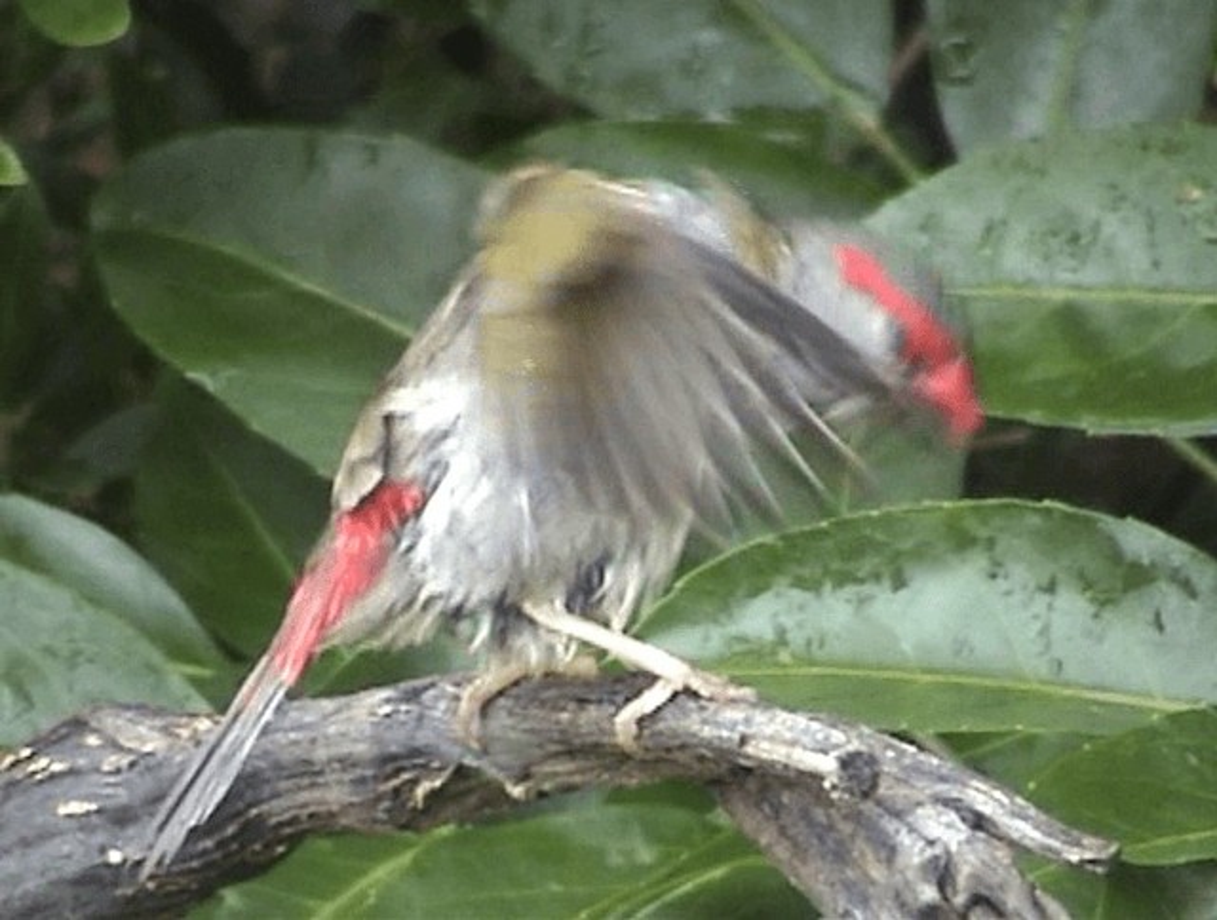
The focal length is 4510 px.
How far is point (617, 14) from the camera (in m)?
0.64
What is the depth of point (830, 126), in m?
0.64
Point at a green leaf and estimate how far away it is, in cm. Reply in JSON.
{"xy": [284, 267], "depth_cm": 62.0}
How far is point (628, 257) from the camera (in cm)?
44.8
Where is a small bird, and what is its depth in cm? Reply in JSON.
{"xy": [586, 432], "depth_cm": 44.7}
